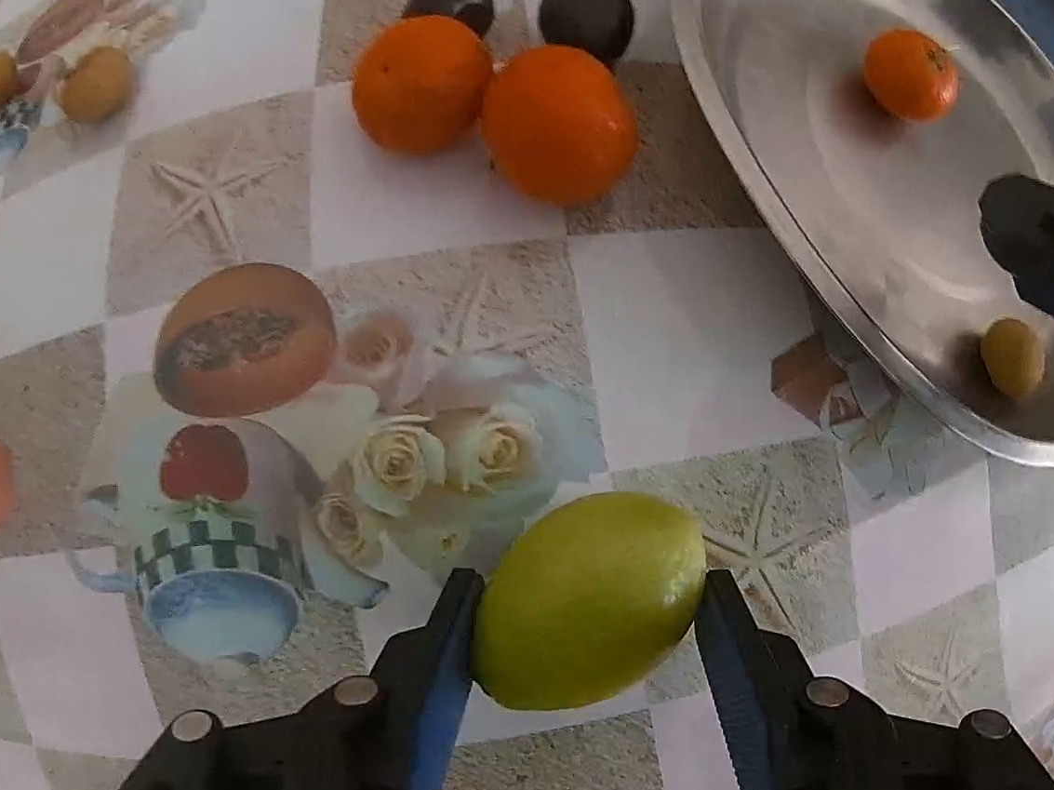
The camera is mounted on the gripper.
Measure the straight-line distance from the orange at (421, 76) to the green fruit at (586, 601). Answer in inches. Number only.
Answer: 4.7
What does the green fruit at (586, 601) measure lengthwise in inches? Number only.
Answer: 2.1
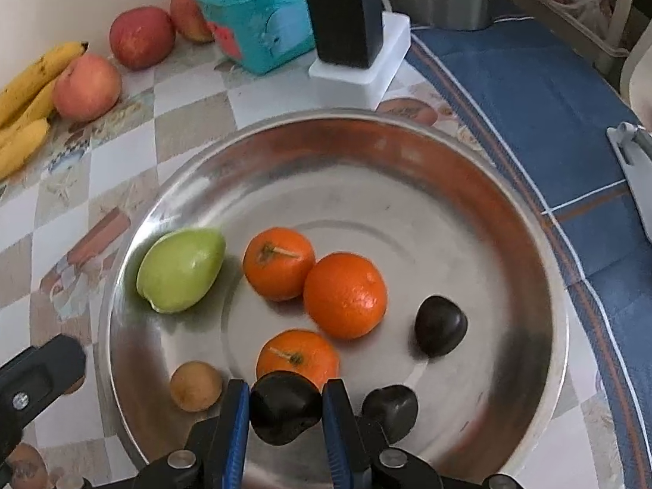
Measure the straight-line distance from the green fruit at (181, 265) to the metal plate at (387, 189). Answer in inches. Number only.
Answer: 4.9
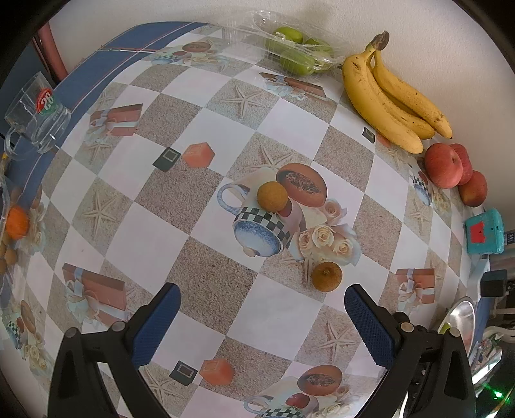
Measure the straight-line distance from the small brown fruit at (326, 276) to the green fruit at (297, 63). Answer in inches. Number only.
Answer: 10.4
